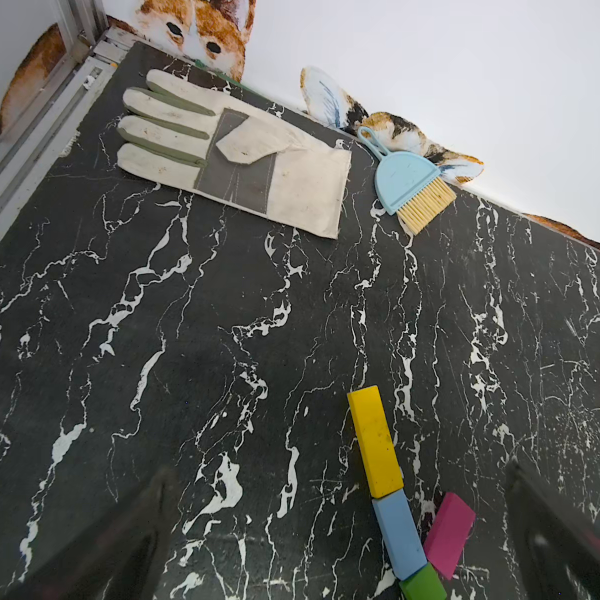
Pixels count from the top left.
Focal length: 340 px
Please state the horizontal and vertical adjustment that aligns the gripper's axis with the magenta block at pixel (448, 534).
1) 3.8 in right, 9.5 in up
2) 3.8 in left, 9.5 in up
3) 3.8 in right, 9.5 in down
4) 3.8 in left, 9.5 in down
3
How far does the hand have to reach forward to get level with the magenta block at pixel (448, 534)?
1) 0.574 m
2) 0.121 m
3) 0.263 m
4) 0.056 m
2
